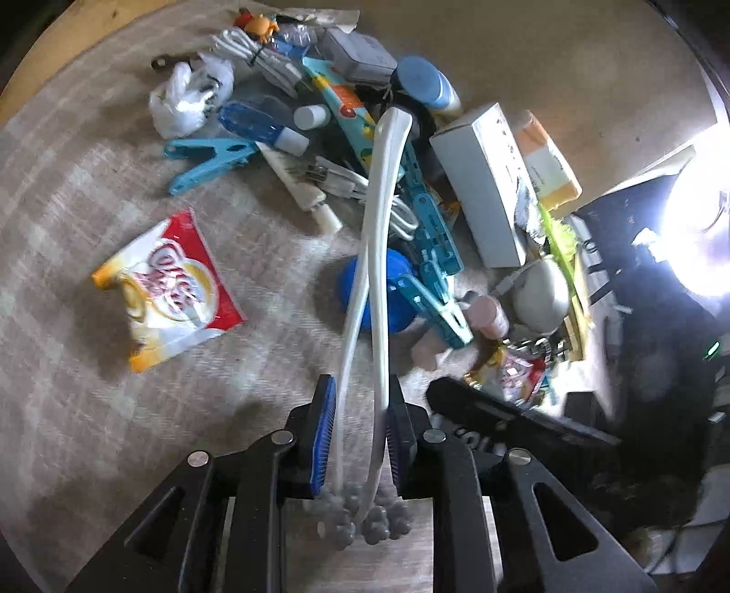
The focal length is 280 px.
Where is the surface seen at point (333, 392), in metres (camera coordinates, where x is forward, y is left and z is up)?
(0.102, 0.010, -0.031)

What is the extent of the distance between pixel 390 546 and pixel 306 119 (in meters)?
0.259

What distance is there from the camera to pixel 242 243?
0.402 feet

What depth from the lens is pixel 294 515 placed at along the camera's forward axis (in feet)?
0.364

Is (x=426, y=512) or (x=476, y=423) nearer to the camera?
(x=476, y=423)

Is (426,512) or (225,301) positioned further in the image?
(426,512)

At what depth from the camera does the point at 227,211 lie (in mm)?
120

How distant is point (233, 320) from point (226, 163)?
0.254 feet

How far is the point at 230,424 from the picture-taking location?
10.7 cm

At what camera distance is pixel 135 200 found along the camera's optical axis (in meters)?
0.095

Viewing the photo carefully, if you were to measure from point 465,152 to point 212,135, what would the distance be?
0.490 feet

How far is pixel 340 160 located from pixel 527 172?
199 millimetres

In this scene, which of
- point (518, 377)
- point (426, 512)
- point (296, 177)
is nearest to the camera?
point (296, 177)

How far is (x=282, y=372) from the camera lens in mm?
123

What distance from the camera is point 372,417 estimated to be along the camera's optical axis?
143 mm

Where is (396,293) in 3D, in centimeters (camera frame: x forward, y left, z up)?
(14.4, -1.8, 0.9)

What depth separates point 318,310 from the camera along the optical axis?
5.43 inches

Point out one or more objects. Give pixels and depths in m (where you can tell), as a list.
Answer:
- orange-white box (548, 160): 0.209 m
- bright lamp (698, 219)
- cloth (258, 372): 0.118 m
- white box (488, 183): 0.158 m
- long white two-armed massager (372, 274): 0.097 m
